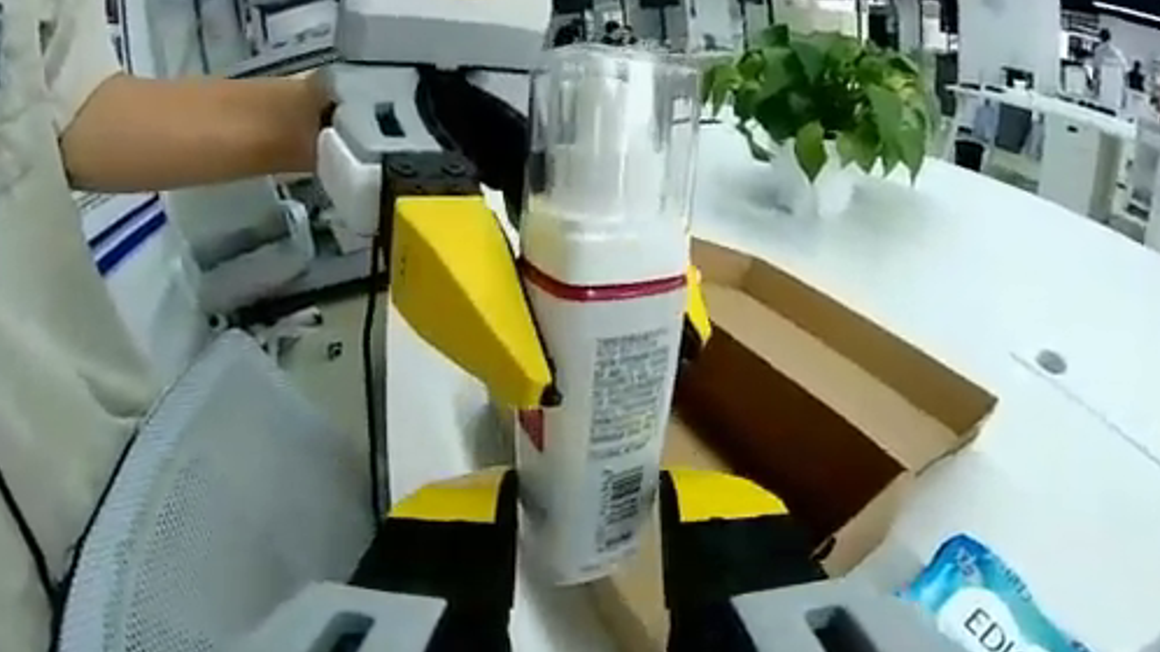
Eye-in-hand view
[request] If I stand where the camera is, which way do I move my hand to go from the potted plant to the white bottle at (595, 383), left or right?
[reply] left
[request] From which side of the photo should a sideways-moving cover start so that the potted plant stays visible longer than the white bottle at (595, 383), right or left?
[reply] left
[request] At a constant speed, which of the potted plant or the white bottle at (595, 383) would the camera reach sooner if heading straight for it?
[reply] the white bottle
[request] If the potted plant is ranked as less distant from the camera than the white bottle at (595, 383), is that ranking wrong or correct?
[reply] wrong
